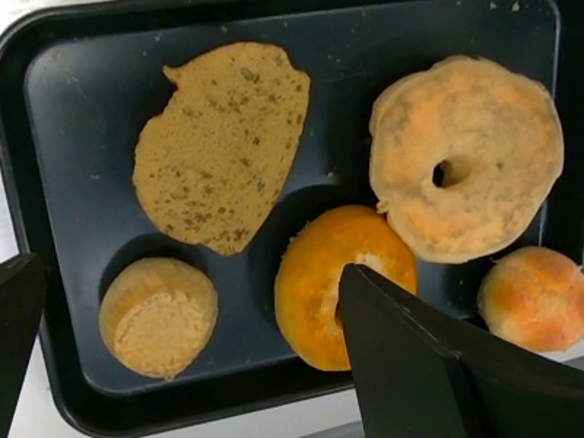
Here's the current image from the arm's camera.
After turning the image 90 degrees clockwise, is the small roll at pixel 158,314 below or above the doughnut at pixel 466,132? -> Above.
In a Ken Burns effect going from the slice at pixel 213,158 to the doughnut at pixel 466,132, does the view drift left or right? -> Right.
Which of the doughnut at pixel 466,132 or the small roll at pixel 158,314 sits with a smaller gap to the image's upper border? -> The doughnut.
